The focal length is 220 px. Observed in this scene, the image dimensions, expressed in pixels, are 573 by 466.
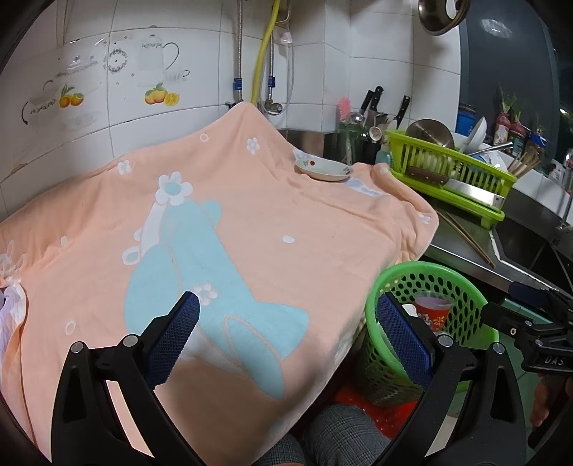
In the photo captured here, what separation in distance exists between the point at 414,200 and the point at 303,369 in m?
0.483

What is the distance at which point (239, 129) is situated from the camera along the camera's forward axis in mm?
561

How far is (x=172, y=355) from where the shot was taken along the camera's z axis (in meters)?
0.075

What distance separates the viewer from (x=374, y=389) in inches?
12.45

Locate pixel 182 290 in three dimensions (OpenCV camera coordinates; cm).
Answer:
(-14.3, 8.0, 26.6)

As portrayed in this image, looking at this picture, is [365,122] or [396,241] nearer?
[396,241]

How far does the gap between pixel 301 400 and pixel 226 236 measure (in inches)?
11.36

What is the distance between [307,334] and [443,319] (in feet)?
0.932

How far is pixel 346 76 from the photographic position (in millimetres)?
730

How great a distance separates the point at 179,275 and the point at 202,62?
552 millimetres

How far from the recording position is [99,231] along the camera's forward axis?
1.139 feet

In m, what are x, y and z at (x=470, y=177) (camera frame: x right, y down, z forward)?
(0.485, -0.143, 0.429)

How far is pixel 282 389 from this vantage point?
170 millimetres

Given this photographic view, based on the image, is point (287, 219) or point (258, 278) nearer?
point (258, 278)

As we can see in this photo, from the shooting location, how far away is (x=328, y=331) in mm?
229

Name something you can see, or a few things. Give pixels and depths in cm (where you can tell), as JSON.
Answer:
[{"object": "small dish", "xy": [324, 170]}, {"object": "peach towel", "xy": [251, 222], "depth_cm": 41.7}, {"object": "red cup", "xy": [433, 314], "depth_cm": 31.2}, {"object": "green basket", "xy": [462, 283], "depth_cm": 33.1}]

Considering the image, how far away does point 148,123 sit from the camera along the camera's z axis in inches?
16.09

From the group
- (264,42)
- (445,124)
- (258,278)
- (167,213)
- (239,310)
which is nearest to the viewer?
(239,310)
